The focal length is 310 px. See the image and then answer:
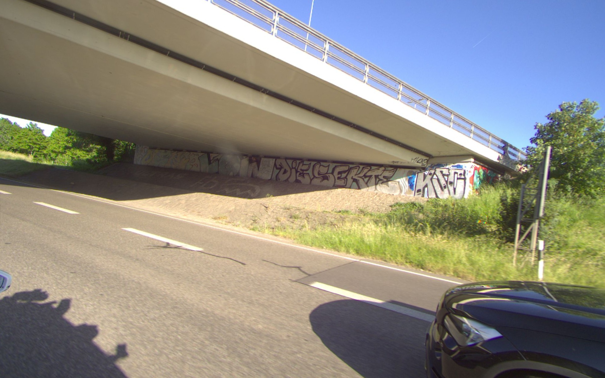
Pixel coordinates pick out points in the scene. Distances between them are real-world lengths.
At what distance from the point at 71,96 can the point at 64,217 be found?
33.4ft

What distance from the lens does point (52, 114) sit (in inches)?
889

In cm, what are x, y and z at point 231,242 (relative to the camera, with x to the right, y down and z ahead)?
(-204, 122, 877)

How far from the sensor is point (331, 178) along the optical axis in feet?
75.8

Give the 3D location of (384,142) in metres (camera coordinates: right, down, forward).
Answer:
(4.52, -2.98, 17.36)

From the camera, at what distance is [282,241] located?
34.2ft

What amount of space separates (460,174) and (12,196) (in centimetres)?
2255

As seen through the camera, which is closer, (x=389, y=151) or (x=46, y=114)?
(x=389, y=151)

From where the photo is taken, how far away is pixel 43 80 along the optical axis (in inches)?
554

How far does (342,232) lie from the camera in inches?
435

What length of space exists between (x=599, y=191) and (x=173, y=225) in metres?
21.0

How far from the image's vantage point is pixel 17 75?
45.2 feet

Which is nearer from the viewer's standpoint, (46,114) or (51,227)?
(51,227)

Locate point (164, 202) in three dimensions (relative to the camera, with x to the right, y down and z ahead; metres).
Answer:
(-8.93, 0.29, 19.85)

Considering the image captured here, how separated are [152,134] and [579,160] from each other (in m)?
27.3

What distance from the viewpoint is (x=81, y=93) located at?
15.3 meters

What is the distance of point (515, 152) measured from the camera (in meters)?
21.2

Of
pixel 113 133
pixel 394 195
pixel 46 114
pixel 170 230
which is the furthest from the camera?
pixel 113 133

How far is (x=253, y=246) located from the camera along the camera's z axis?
8.67 metres

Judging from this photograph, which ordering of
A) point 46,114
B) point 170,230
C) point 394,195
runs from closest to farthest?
point 170,230
point 394,195
point 46,114

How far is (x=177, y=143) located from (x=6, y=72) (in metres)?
13.7

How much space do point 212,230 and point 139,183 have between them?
655 inches

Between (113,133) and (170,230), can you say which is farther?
(113,133)
